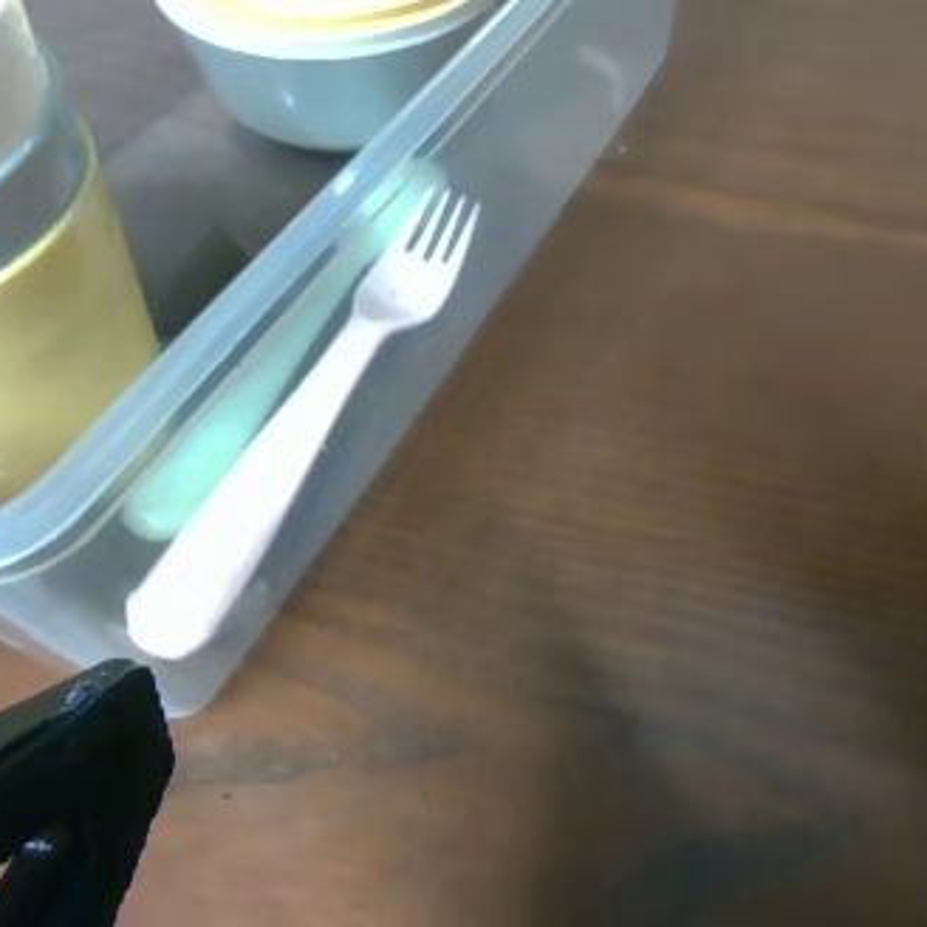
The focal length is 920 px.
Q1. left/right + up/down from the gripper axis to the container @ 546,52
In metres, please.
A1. left by 0.012; up by 0.059

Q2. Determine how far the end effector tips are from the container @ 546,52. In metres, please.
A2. 0.180

